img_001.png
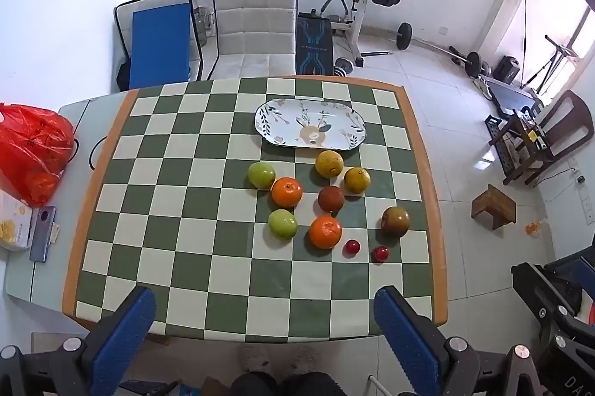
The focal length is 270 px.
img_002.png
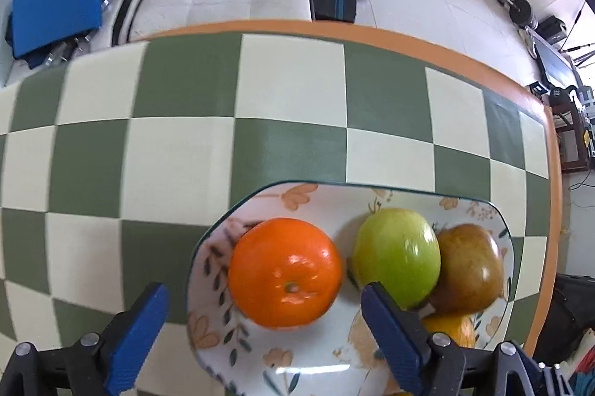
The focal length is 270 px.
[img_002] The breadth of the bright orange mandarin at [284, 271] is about 6cm.
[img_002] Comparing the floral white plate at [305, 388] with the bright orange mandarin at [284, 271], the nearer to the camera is the bright orange mandarin.
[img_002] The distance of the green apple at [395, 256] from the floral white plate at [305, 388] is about 12cm.
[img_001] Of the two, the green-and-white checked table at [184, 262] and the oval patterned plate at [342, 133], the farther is the oval patterned plate.
